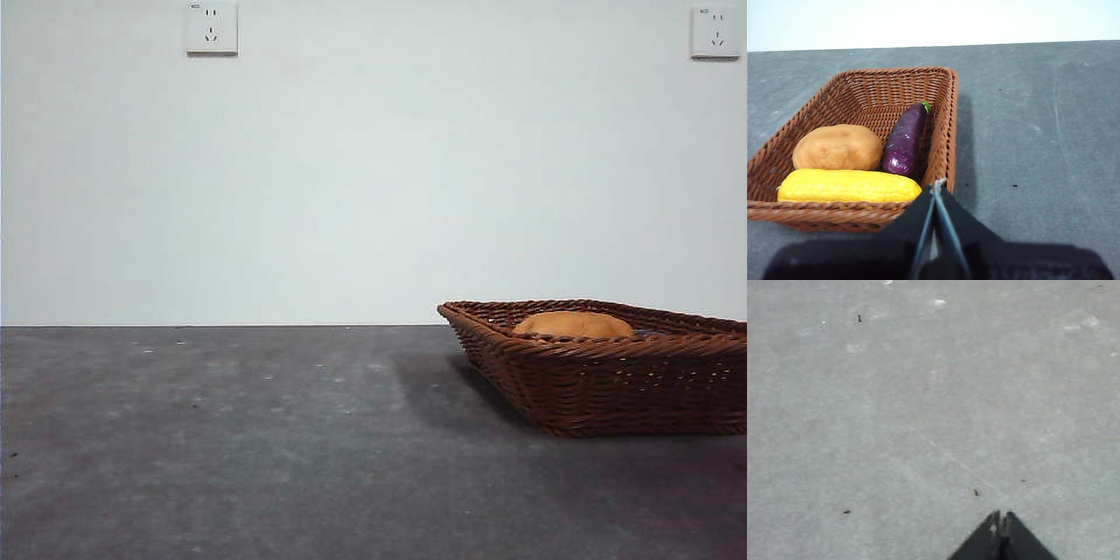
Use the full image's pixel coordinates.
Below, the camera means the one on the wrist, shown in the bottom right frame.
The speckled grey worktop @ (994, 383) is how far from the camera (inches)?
approximately 14.5 inches

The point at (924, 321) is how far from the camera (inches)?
approximately 18.2 inches

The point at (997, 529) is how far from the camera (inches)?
approximately 4.6 inches

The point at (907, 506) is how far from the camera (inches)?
approximately 11.1 inches

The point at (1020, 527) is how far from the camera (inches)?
approximately 4.6 inches

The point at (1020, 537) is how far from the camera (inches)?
approximately 4.4 inches

